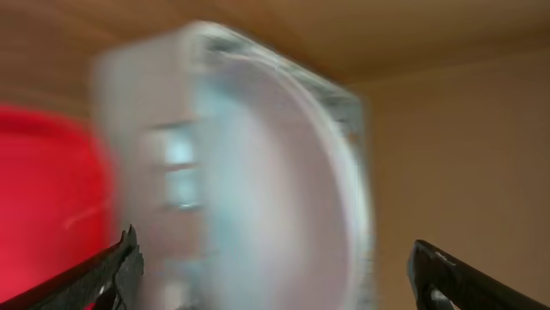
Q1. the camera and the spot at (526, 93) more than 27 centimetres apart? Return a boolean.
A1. True

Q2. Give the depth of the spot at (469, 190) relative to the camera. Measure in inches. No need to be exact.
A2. 25 inches

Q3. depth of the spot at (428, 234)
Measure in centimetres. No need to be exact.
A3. 65 centimetres

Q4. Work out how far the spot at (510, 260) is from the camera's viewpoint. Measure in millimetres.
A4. 582 millimetres

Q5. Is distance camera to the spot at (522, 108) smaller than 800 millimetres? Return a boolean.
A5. True

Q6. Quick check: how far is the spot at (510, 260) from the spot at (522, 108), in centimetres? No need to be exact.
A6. 32 centimetres

